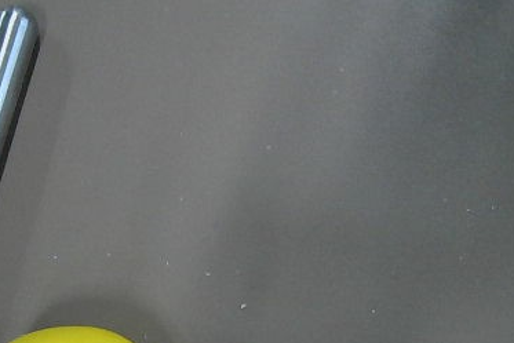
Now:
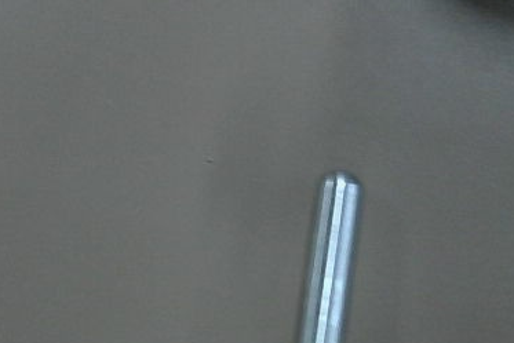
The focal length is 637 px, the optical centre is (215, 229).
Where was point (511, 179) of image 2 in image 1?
[162, 32]
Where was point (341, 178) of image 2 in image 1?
[16, 11]
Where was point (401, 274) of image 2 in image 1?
[61, 109]
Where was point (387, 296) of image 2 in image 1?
[47, 128]
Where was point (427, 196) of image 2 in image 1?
[93, 41]
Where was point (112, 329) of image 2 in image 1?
out of view
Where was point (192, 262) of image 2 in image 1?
out of view
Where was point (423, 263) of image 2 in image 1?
[81, 100]
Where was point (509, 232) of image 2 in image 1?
[153, 77]
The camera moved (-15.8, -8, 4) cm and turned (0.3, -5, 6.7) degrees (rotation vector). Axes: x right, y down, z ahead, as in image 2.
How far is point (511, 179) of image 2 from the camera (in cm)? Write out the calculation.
In image 1: (162, 32)
Lens distortion: small
Without the rotation = (162, 32) rotated by (-0.3, 5, -6.7) degrees = (195, 41)
Parallax in x = 195 − 511 = -316 px
Pixels from centre = 195 − 215 = -20 px
Depth = (focal length × move right − pixels from centre × move ahead) / parallax = (637 × (-15.8) − (-20) × 4) / (-316) = (-10064.6 − (-80)) / (-316) = -9984.6 / (-316) = 31.6 cm
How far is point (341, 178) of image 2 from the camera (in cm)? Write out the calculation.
In image 1: (16, 11)
Lens distortion: small
Without the rotation = (16, 11) rotated by (-0.3, 5, -6.7) degrees = (53, 41)
Parallax in x = 53 − 341 = -288 px
Pixels from centre = 53 − 215 = -162 px
Depth = (focal length × move right − pixels from centre × move ahead) / parallax = (637 × (-15.8) − (-162) × 4) / (-288) = (-10064.6 − (-648)) / (-288) = -9416.6 / (-288) = 32.7 cm
